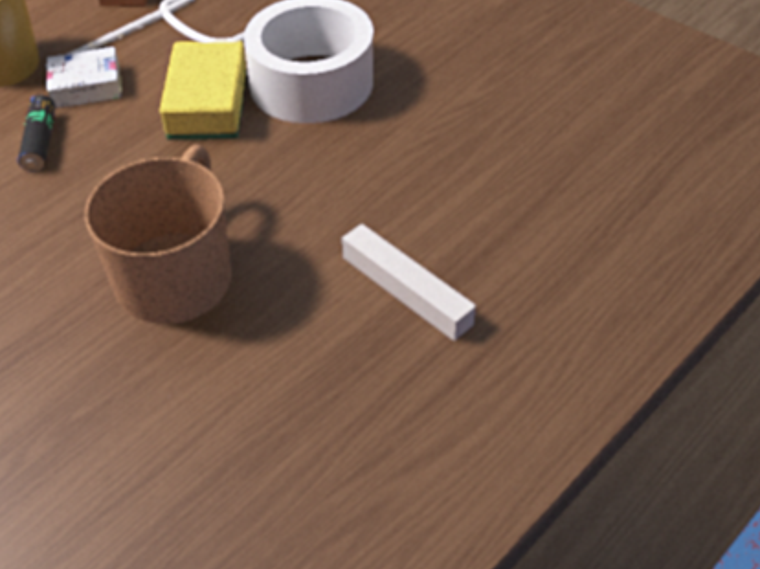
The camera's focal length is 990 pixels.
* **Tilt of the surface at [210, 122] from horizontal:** 89°
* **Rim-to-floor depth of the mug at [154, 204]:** 7 cm
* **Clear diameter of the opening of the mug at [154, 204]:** 9 cm
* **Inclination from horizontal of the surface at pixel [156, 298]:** 87°
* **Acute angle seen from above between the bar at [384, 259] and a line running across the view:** 45°
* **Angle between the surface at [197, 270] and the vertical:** 3°
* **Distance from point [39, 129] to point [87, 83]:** 6 cm
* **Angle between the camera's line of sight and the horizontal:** 49°
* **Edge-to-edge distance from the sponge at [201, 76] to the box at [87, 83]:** 5 cm
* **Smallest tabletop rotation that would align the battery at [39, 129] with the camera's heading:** 5°
